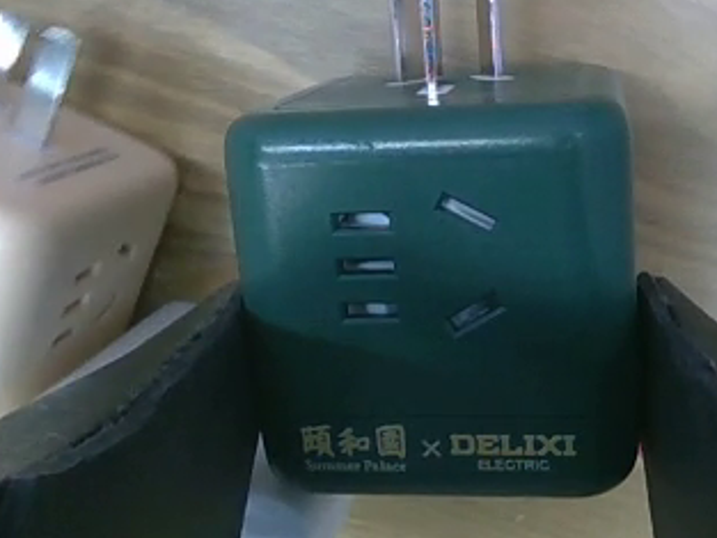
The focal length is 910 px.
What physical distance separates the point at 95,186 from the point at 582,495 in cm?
9.6

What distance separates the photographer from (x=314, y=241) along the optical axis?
0.125 meters

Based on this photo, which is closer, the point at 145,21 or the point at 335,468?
the point at 335,468

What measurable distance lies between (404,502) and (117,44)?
115mm

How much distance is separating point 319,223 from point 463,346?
0.026 metres

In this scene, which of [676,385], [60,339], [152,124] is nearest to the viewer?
[676,385]

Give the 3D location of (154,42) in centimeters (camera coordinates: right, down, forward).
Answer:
(-4.1, -4.6, 18.6)

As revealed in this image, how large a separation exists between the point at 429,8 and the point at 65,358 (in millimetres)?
91

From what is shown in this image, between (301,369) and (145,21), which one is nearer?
(301,369)

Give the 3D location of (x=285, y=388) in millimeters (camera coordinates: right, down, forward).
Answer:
(-10, 16, 132)

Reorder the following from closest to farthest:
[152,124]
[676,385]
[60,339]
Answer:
[676,385] → [60,339] → [152,124]

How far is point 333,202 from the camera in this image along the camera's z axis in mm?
123

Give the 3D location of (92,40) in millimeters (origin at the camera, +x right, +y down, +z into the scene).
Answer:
(-54, -47, 189)

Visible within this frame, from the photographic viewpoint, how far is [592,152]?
11.4 cm

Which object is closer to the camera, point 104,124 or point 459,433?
point 459,433

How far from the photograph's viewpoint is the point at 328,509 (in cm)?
15.5

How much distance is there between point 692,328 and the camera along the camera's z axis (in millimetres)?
114

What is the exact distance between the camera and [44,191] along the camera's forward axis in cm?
15.3

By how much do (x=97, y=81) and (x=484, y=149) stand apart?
106 mm

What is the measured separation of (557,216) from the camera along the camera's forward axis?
0.116 meters

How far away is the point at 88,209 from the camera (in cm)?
15.8

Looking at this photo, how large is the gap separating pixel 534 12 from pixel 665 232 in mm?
51

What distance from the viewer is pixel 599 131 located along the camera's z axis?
11.4 centimetres
